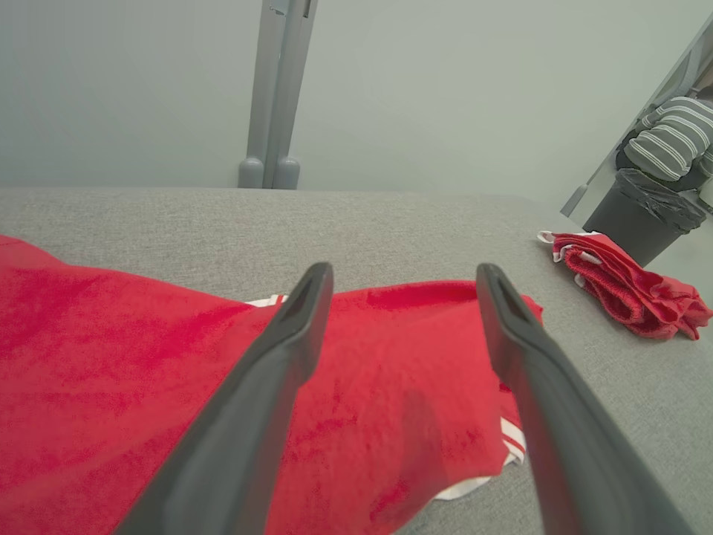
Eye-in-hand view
A string stretched from the black bin at (642, 211) to the person at (682, 137) would measure 1619 mm.
The distance from the camera to the black bin at (642, 211) exceeds that to the red cloth at (67, 357) by 824 mm.
The extra depth of the person at (682, 137) over the surface at (168, 288) is 1755 mm.
The Euclidean distance from the surface at (5, 408) to the surface at (59, 495) measures 51 mm.
Measured from the camera, the surface at (425, 244) is 349 mm away.
The image puts the surface at (287, 157) at a depth of 651 mm.
